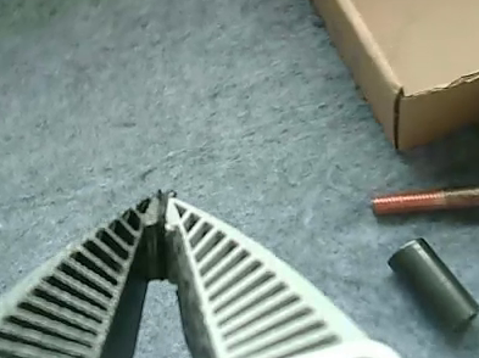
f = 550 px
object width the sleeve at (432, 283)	0.6 inches
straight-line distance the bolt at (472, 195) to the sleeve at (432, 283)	1.6 inches
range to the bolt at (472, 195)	8.9 inches
